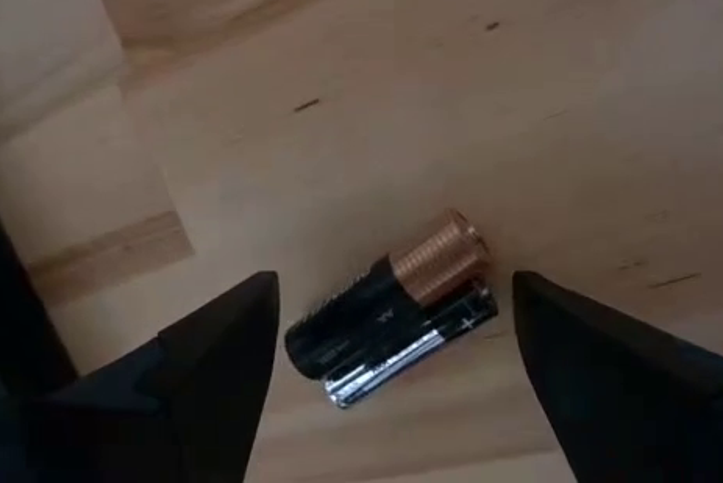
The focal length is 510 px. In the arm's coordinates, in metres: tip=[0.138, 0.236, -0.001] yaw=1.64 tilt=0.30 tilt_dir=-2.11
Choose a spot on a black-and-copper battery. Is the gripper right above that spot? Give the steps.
Black-and-copper battery: at (394, 283)
Going straight down, the gripper lands at: (393, 294)
Gap right in the picture ≈ 0.000 m
Gap up in the picture ≈ 0.004 m
Picture right, in the arm's axes = (cos(yaw), sin(yaw)) = (cos(1.64), sin(1.64)) = (-0.069, 0.998)
Picture up, in the arm's axes = (-sin(yaw), cos(yaw)) = (-0.998, -0.069)
Move = gap right × picture right + gap up × picture up = 0.000 × (-0.069, 0.998) + 0.004 × (-0.998, -0.069) = (-0.004, 0.000) m
Goal = tip + move = (0.138, 0.236) + (-0.004, 0.000) = (0.134, 0.236) m
Length of the move = √((-0.004)² + 0.000²) = 0.004 m
Lined up (within 0.02 m)? 0.004 < 0.02, so yes
